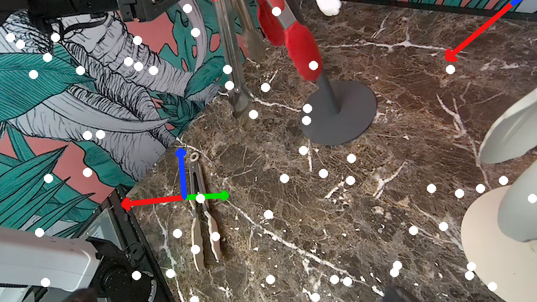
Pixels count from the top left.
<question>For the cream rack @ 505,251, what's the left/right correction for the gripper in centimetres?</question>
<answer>right: 30.8 centimetres</answer>
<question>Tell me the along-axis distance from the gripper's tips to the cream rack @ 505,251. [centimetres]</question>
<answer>17.7 centimetres</answer>
